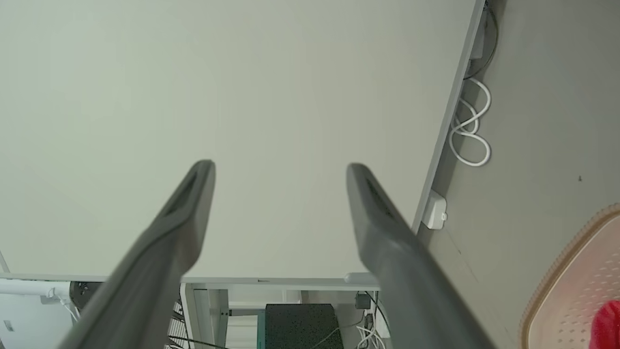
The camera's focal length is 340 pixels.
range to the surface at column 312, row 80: 70.9cm
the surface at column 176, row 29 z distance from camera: 62.1cm
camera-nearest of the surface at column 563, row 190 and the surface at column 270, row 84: the surface at column 563, row 190
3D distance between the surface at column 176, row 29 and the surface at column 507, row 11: 67.8cm
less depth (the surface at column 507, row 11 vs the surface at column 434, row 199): the surface at column 507, row 11
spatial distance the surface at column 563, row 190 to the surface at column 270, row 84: 56.5cm
